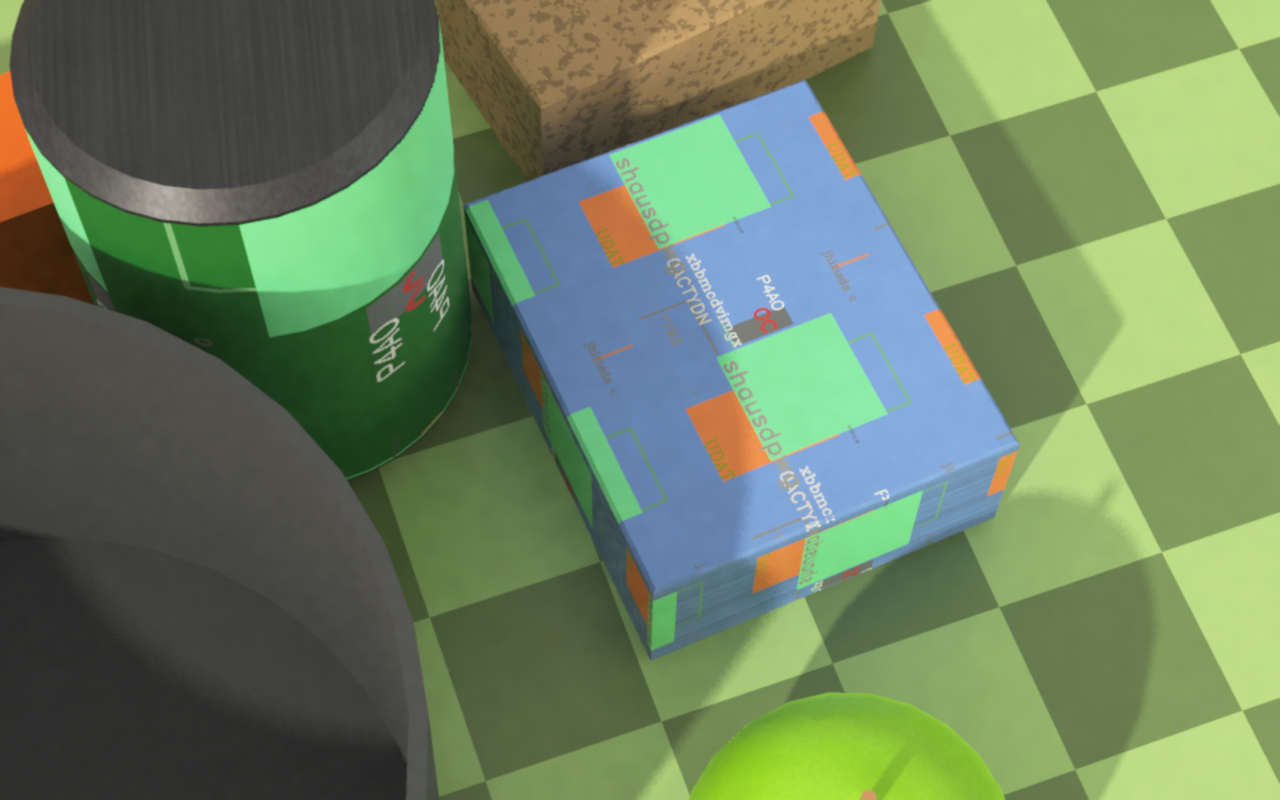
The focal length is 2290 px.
**Question:** What distance is the can from the camera at, in millimetres?
**Answer:** Estimated at 378 millimetres.

**Question:** Jaw opening for the box at 735,366, in millimetres?
**Answer:** Just about 82 millimetres.

**Question:** Using depth, how far is the box at 735,366 from the can at 265,194, in millimetres?
**Answer:** Roughly 110 millimetres in a straight line.

